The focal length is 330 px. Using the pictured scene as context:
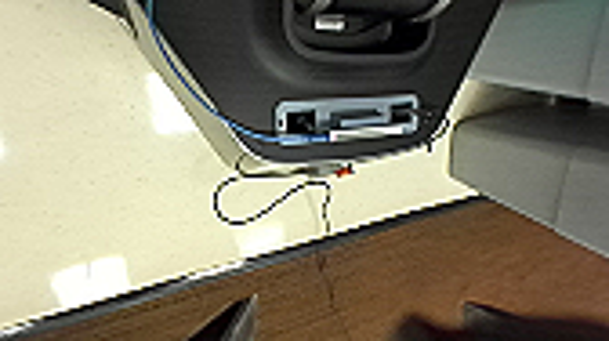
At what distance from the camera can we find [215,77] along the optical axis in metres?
0.366

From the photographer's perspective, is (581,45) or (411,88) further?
(581,45)

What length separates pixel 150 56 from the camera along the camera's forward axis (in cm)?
45.8

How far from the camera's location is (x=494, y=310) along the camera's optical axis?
0.342 feet

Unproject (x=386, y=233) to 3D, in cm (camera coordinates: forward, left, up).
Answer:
(104.6, -26.0, -20.2)

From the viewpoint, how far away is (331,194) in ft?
2.974

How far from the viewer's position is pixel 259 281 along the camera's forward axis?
0.911 metres

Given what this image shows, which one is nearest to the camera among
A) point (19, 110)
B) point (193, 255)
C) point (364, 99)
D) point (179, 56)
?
point (179, 56)

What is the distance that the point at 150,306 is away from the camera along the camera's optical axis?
801 millimetres

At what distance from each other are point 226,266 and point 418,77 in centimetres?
65.3

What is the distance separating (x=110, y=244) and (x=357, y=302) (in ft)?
2.486

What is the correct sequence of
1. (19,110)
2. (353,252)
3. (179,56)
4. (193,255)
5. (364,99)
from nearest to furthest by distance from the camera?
(179,56) < (364,99) < (19,110) < (193,255) < (353,252)

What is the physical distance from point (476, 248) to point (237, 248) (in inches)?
37.69

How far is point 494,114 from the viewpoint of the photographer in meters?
1.046

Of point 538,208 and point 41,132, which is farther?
point 538,208

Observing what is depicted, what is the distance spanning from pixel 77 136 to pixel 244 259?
475 millimetres

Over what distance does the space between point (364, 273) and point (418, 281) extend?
26.4 cm

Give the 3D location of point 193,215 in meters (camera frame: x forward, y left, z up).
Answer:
(0.774, 0.260, -0.107)

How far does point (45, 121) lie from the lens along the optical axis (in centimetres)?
61.3

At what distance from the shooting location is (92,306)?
74.7cm

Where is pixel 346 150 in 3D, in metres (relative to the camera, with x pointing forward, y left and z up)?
(0.449, -0.057, 0.027)

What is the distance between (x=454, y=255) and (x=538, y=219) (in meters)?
0.447

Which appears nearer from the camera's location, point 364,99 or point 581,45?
point 364,99
